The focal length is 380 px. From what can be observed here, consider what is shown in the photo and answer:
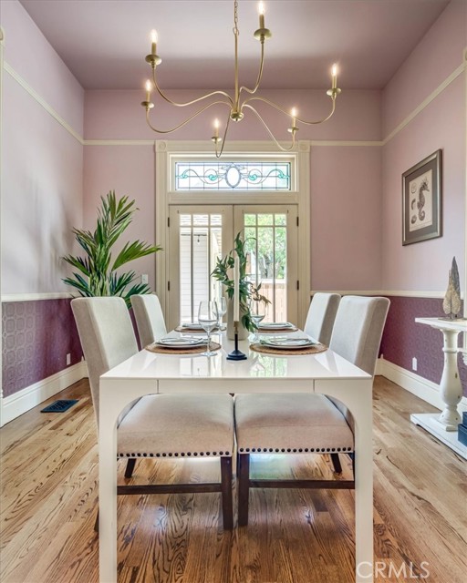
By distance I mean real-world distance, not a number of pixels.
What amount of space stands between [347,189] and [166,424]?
3.55 metres

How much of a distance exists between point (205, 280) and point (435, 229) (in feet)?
7.37

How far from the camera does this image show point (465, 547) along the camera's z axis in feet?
4.48

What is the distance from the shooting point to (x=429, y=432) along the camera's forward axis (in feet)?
7.99

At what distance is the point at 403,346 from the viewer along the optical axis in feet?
11.9

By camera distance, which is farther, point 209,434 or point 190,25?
point 190,25

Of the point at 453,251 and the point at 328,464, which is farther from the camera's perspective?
the point at 453,251

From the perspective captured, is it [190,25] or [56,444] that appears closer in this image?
[56,444]

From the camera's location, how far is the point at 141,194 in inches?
162

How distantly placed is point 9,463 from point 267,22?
11.7 ft

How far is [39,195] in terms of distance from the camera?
124 inches

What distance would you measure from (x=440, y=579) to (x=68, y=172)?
3992 millimetres

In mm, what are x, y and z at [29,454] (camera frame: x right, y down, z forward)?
(-1141, 911, 2123)

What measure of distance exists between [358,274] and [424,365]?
127 cm

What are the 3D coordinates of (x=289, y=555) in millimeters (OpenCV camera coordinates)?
(196, 921, 1323)

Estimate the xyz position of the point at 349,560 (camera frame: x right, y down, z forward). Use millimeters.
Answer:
(396, 917, 1291)

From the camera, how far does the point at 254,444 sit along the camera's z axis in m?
1.34

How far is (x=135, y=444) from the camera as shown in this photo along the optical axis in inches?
51.2

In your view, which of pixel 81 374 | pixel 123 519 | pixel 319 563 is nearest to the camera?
pixel 319 563

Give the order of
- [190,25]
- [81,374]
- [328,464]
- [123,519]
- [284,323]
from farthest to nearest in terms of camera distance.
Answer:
[81,374] → [190,25] → [284,323] → [328,464] → [123,519]

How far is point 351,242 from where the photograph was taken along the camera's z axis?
415 cm

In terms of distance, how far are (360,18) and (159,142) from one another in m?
2.16

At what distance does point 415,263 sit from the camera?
3426 mm
